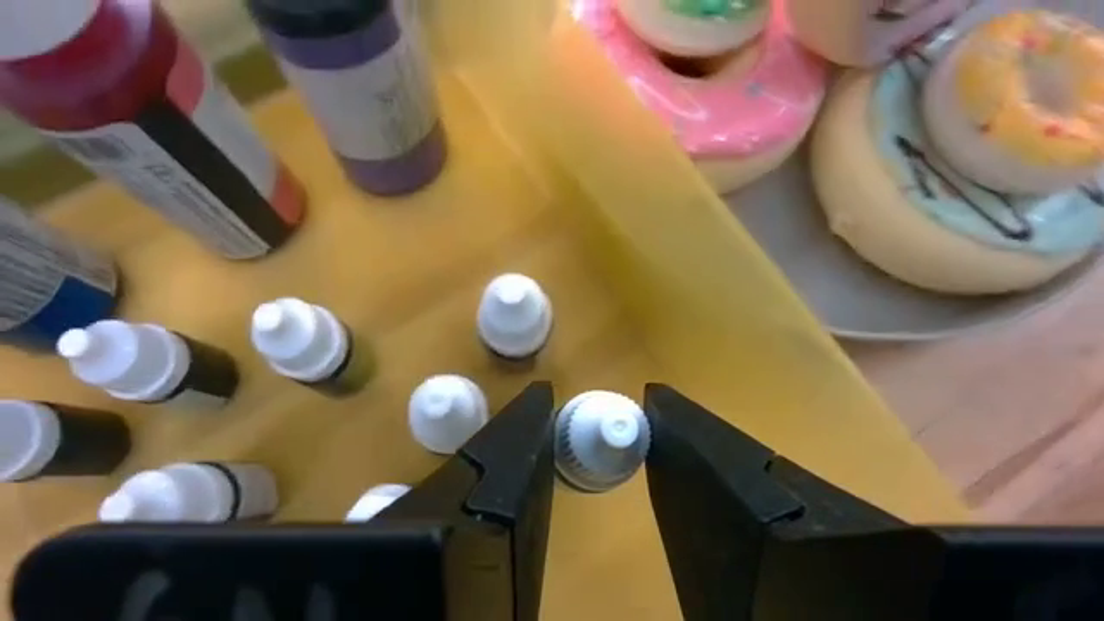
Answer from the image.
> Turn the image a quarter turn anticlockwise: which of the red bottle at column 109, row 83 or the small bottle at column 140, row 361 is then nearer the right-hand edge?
The small bottle
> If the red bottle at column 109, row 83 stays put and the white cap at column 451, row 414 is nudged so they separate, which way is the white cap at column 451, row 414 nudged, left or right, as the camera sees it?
Right
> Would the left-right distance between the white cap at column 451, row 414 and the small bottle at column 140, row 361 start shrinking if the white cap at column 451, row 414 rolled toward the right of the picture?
No
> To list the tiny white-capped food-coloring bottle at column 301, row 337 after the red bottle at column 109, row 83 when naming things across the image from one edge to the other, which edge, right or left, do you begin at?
Left
